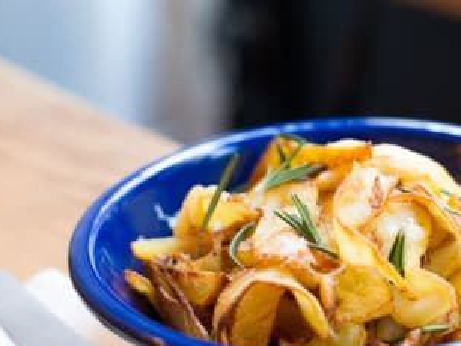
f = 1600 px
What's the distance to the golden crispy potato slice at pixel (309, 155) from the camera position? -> Roughly 25.5 inches.
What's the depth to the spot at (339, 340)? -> Close to 22.3 inches.
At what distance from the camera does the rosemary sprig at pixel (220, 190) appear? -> Maybe 24.2 inches.
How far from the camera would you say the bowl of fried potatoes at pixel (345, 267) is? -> It's about 22.4 inches away.
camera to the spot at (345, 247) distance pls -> About 22.6 inches from the camera.
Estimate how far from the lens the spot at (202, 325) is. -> That's 22.8 inches.
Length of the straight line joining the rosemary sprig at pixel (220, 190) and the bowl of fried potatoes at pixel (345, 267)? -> I'd say 2.9 inches.
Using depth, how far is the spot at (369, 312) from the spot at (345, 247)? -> Looks like 1.0 inches.
